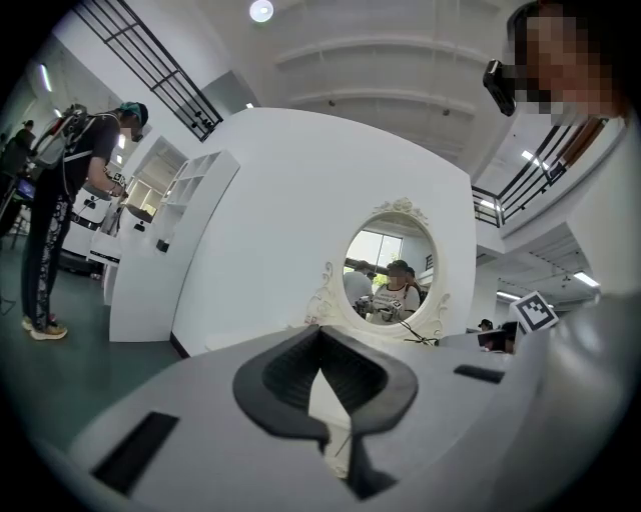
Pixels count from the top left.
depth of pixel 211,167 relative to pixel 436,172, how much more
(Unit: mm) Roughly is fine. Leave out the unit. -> 305
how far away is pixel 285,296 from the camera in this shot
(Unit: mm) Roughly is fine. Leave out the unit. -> 822
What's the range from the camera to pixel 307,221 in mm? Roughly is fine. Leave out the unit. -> 927
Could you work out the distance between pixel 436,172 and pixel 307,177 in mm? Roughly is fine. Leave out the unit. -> 902
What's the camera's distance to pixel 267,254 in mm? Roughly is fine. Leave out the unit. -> 935
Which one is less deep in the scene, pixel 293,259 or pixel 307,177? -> pixel 293,259
